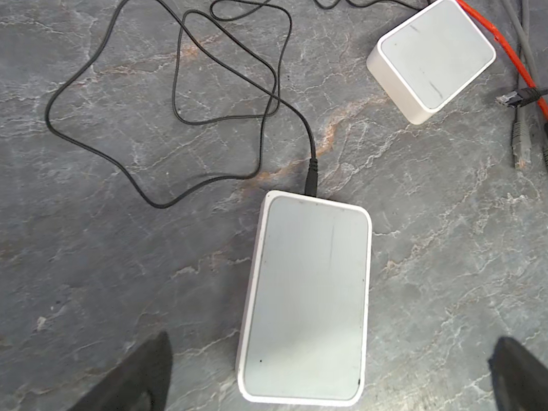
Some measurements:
### In a copy of this image mirrored left-to-right, is the large white switch at (307, 303) to the right or left of the thin black lead at (176, 74)?
Left

### If the two vertical halves of the frame changed places, would the thin black lead at (176, 74) be found to the left of the centre line?
No

